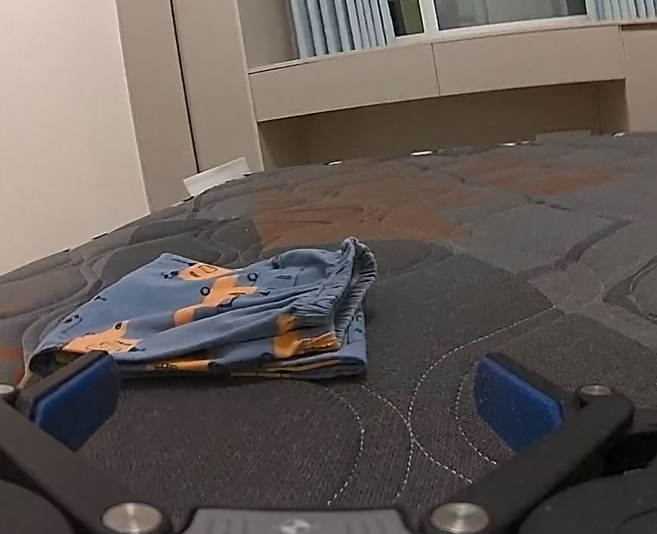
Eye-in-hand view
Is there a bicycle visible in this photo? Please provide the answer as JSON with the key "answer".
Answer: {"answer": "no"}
distance camera the pants at (216, 321)
Answer: 0.36 metres.
What's the camera's distance to the surface at (168, 105)?
Answer: 2.09 metres.
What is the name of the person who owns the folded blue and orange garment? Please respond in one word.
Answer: Unknown
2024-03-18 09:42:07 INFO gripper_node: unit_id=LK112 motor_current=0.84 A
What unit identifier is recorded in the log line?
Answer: The identifier is LK112.
What's the camera depth reading for the surface at (430, 65)?
Answer: 1.80 metres.
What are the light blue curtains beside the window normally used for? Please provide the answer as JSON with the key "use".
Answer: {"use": "blocking light and providing privacy"}
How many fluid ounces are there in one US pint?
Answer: There are 16 US fluid ounces in one US pint.
